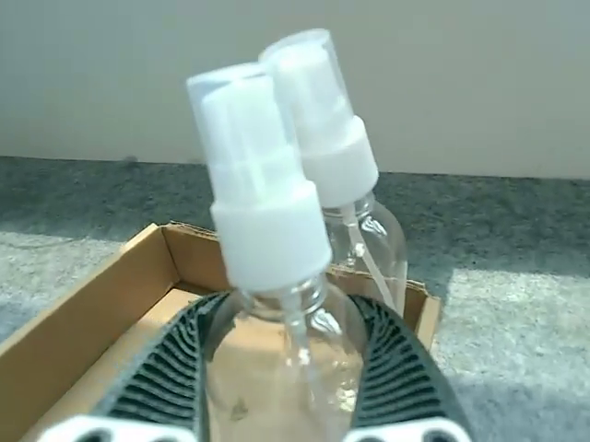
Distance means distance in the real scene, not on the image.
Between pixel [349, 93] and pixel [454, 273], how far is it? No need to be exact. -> ~15 cm
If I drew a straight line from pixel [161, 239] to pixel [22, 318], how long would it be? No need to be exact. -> ~9 cm
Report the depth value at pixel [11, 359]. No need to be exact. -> Pixel [11, 359] sits about 16 cm away.
